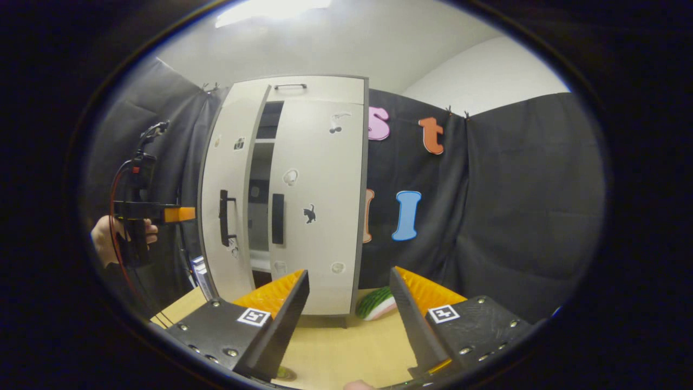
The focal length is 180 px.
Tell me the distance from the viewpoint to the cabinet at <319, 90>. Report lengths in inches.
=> Roughly 18.7 in.
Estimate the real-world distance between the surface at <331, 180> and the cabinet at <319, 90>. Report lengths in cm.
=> My estimate is 36.5 cm.
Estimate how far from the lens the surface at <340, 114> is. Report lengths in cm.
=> 47.1 cm or so.
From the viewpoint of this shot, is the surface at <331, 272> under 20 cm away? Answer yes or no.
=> no
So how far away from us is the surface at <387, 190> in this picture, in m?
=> 0.882 m from the camera.
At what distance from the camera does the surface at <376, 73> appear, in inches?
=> I'd say 65.1 in.
